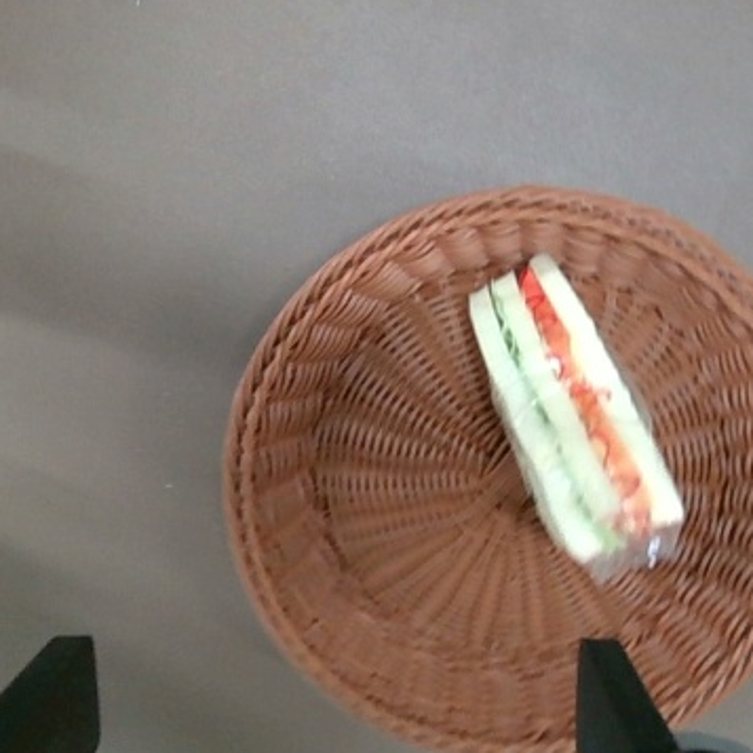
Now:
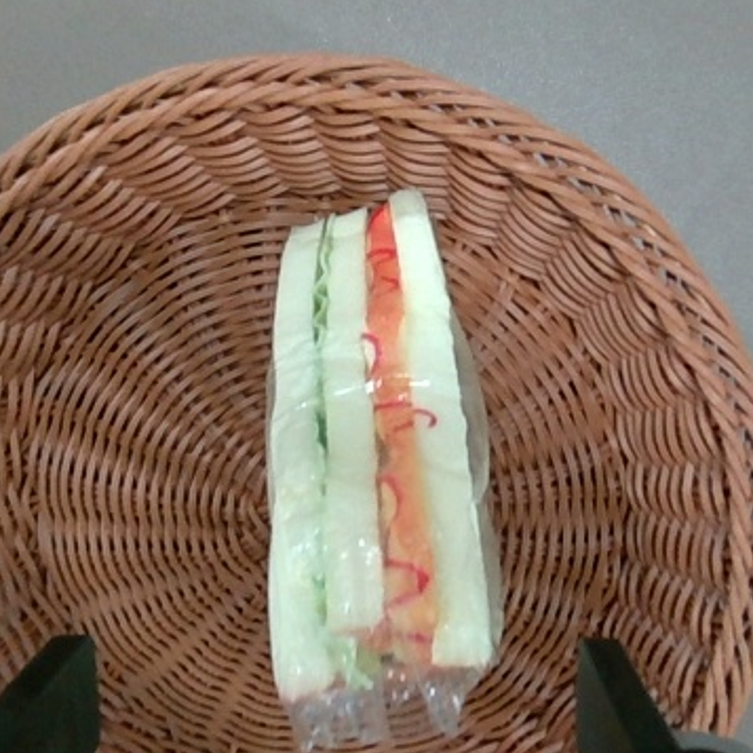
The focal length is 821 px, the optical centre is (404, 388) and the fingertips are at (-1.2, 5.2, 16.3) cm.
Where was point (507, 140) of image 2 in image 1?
[603, 216]
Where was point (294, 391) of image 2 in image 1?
[518, 398]
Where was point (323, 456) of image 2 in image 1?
[553, 430]
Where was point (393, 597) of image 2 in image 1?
[623, 495]
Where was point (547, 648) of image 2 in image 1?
[690, 525]
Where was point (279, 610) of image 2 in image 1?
[562, 519]
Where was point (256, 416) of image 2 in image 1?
[468, 421]
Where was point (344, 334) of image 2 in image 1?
[535, 357]
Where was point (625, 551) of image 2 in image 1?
[727, 451]
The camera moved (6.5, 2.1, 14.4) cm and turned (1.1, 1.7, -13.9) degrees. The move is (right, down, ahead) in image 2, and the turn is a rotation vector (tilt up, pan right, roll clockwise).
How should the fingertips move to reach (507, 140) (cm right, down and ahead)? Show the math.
Same point in image 1: (603, 216)
Lens distortion: small
Without the rotation = (603, 216) rotated by (-1.1, -1.7, 13.9) degrees = (610, 283)
Shift in y = 283 − 140 = 143 px
Pixels from centre = 283 − 388 = -105 px
Depth = (focal length × move down − pixels from centre × move ahead) / shift = (821 × 2.1 − (-105) × 14.4) / 143 = (1724.1 − (-1512)) / 143 = 3236.1 / 143 = 22.6 cm
Right of the camera = (x − centre x) × depth / focal length = (507 − 404) × 22.6 / 821 = 2.8 cm
Down from the camera = (y − centre y) × depth / focal length = (140 − 388) × 22.6 / 821 = -6.8 cm
Offset = (right, down, depth) − fingertips = (2.8, -6.8, 22.6) − (-1.2, 5.2, 16.3) = (4.0, -12.0, 6.3) cm
Between the fingers? no
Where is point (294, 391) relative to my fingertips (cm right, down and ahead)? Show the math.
Same point in image 1: (518, 398)
Lens distortion: small
Without the rotation = (518, 398) rotated by (-1.1, -1.7, 13.9) degrees = (486, 438)
Shift in x = 486 − 294 = 192 px
Pixels from centre = 486 − 404 = 82 px
Depth = (focal length × move right − pixels from centre × move ahead) / shift = (821 × 6.5 − 82 × 14.4) / 192 = (5336.5 − 1180.8) / 192 = 4155.7 / 192 = 21.6 cm
Right of the camera = (x − centre x) × depth / focal length = (294 − 404) × 21.6 / 821 = -2.9 cm
Down from the camera = (y − centre y) × depth / focal length = (391 − 388) × 21.6 / 821 = 0.1 cm
Offset = (right, down, depth) − fingertips = (-2.9, 0.1, 21.6) − (-1.2, 5.2, 16.3) = (-1.7, -5.1, 5.3) cm
Between the fingers? no
